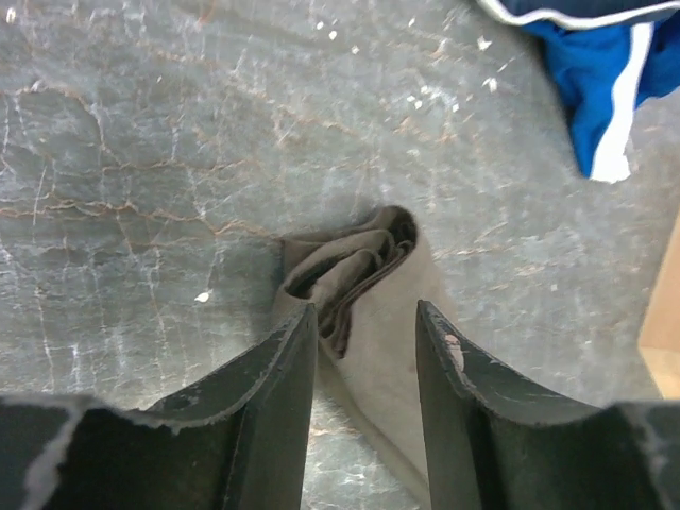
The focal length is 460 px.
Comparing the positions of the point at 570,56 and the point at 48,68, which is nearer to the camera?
the point at 48,68

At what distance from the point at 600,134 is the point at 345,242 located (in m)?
0.24

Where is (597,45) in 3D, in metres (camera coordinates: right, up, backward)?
(0.167, 0.136, -0.285)

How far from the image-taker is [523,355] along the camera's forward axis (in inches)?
12.55

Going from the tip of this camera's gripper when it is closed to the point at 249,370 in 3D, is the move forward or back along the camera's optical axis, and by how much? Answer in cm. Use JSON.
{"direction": "back", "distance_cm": 5.6}

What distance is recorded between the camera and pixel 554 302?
0.34 m

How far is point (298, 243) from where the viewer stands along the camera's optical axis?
8.06 inches

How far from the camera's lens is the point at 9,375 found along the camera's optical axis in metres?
0.15

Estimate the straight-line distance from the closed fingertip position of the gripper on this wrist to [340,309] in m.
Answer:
0.05

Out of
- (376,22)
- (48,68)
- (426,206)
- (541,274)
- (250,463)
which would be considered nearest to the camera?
(250,463)

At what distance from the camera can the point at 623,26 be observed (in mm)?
280

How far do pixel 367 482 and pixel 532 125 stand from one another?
0.26 meters

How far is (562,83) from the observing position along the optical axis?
0.32 meters

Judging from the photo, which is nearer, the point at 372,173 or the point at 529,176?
the point at 372,173

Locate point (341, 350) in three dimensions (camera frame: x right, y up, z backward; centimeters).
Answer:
(0.1, -4.2, -20.1)

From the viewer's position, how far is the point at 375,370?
21.2 cm

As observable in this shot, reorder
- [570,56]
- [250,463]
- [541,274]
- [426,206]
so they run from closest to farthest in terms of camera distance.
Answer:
[250,463] → [426,206] → [570,56] → [541,274]

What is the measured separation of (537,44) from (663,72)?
89 millimetres

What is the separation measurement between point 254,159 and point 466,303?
15.8cm

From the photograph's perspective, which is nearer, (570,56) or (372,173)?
(372,173)

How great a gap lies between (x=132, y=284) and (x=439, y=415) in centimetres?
12.0

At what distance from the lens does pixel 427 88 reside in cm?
25.2

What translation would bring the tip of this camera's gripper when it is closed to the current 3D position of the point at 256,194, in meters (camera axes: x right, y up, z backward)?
(-0.043, 0.044, -0.045)

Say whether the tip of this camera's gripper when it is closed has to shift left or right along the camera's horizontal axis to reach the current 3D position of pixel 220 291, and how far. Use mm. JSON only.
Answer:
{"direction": "left", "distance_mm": 56}

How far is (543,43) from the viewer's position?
320 mm

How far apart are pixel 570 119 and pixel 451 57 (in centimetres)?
14.2

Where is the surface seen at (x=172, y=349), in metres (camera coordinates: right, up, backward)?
(-0.062, -0.035, -0.176)
